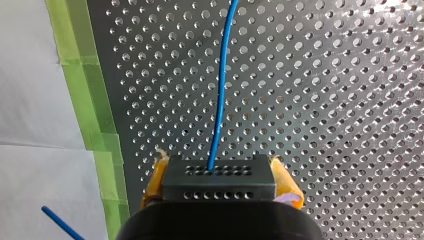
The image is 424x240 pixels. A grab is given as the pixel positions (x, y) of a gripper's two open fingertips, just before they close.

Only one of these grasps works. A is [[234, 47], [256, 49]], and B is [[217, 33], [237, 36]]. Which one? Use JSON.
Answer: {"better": "B", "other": "misses"}

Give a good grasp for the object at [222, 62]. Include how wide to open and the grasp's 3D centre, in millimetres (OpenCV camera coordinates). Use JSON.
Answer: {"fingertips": [[201, 52], [247, 55]], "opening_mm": 48, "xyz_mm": [12, -77, 312]}

